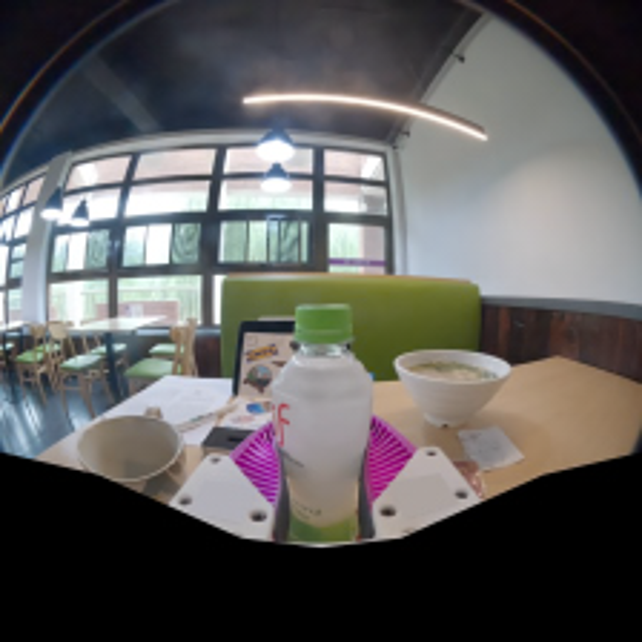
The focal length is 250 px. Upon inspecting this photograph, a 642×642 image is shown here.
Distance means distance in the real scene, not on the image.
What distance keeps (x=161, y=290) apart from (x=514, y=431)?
3.362 metres

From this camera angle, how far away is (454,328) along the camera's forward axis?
113.4 cm

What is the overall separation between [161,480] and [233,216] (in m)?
3.171

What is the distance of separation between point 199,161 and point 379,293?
3.097 m

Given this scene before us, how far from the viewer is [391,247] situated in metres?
3.114

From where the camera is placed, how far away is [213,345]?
262.6cm

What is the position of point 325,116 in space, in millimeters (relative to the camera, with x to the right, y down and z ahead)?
(48, -2515, 2318)

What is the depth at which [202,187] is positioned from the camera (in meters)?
2.633

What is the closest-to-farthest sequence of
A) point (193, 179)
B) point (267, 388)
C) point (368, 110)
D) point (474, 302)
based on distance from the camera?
point (267, 388)
point (474, 302)
point (368, 110)
point (193, 179)

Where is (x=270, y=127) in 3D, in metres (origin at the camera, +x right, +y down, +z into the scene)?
(-0.654, -2.488, 2.475)

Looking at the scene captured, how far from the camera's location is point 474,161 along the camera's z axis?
1.303 meters

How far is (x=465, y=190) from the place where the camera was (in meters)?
1.514

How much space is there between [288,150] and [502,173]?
1592mm

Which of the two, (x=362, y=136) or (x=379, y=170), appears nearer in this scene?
(x=362, y=136)

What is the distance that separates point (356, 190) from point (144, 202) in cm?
288.3

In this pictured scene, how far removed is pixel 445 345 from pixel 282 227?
96.11 inches

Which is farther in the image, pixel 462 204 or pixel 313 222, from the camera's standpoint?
pixel 313 222

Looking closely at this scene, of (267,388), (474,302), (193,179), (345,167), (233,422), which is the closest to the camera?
(233,422)

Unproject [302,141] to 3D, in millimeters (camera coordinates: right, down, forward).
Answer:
(-259, -2426, 2779)

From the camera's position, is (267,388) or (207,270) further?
(207,270)

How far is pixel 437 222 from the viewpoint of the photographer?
205.2 cm

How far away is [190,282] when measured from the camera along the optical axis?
2781 millimetres

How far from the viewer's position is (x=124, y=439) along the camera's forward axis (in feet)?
0.509
